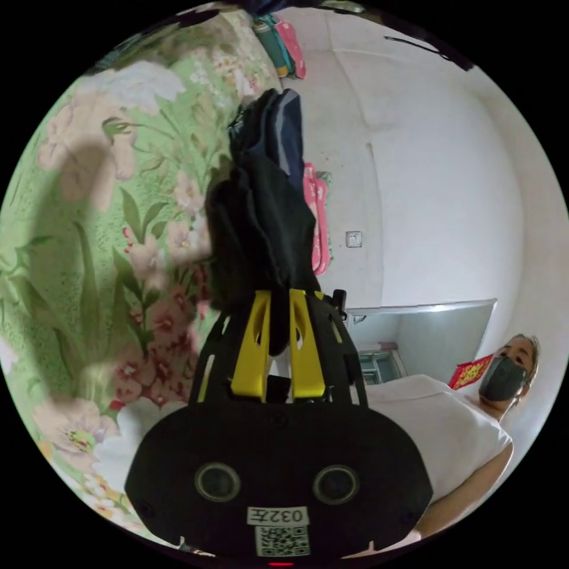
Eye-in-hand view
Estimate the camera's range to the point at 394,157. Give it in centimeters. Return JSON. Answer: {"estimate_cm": 65.8}
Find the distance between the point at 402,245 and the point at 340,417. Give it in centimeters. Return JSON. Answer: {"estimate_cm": 108.9}
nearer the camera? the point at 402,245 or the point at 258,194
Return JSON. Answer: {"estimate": "point at 258,194"}
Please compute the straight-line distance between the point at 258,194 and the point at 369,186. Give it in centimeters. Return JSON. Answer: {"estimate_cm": 95.9}
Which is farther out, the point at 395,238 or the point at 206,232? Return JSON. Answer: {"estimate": "point at 395,238"}
